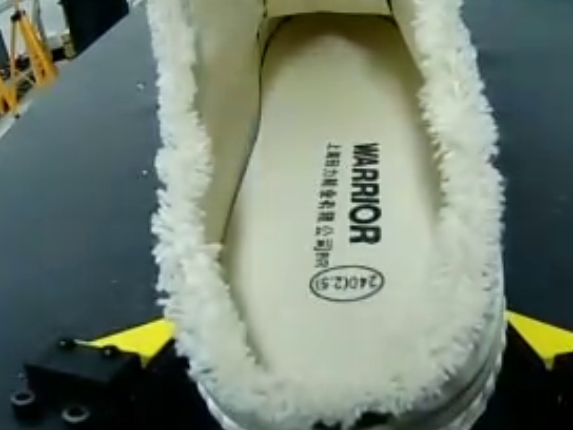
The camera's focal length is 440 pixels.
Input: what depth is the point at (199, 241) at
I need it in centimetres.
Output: 8.7 cm.
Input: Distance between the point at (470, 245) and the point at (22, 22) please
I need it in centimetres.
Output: 335.0 cm.
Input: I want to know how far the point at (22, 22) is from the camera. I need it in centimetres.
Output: 249.4 cm.
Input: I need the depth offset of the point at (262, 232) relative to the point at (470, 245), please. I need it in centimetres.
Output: 3.2 cm.
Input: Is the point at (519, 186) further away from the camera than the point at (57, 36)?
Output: No.
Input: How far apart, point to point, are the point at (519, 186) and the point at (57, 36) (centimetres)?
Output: 355.5 cm.
